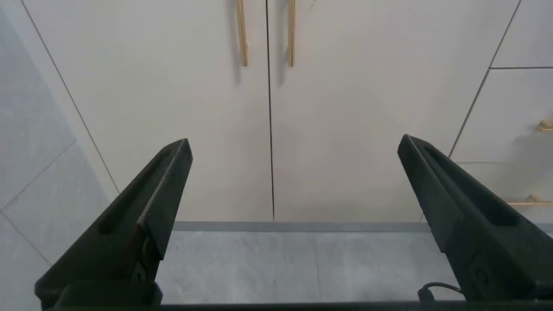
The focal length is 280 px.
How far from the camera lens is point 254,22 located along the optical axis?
476mm

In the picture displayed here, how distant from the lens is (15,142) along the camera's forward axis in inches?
19.50

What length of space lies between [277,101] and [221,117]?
0.125 meters

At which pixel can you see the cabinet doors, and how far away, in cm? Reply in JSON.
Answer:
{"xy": [173, 112], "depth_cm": 58.6}

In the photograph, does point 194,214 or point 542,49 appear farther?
point 194,214

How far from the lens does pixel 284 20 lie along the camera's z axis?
47.2cm

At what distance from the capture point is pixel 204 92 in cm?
55.6

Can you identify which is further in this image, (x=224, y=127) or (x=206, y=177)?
(x=206, y=177)

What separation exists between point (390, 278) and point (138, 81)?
79.9 centimetres

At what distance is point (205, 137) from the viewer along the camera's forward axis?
0.625 m

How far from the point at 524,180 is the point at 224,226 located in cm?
84.0

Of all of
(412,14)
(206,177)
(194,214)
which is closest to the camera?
(412,14)

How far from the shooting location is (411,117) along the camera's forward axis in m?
0.580

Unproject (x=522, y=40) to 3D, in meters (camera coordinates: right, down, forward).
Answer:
(0.444, -0.218, 0.489)

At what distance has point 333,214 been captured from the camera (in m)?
0.775

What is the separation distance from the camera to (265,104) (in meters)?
0.571

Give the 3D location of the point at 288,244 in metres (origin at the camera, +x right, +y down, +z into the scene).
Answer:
(0.041, 0.255, 0.861)

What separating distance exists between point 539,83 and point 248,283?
81.1cm
